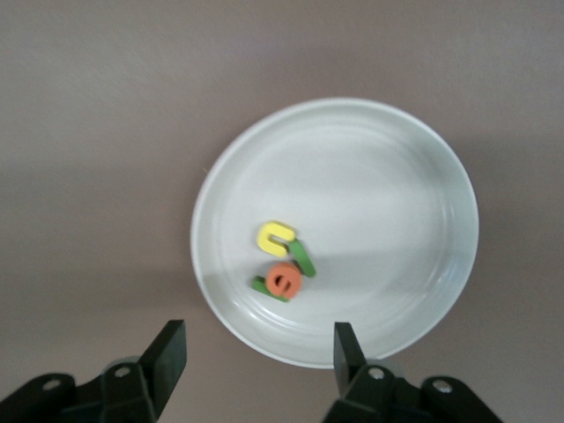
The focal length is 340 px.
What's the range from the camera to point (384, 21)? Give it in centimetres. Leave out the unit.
22.1
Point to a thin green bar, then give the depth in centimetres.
(301, 258), 25.6 centimetres
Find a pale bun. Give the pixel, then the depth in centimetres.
No pale bun in this image
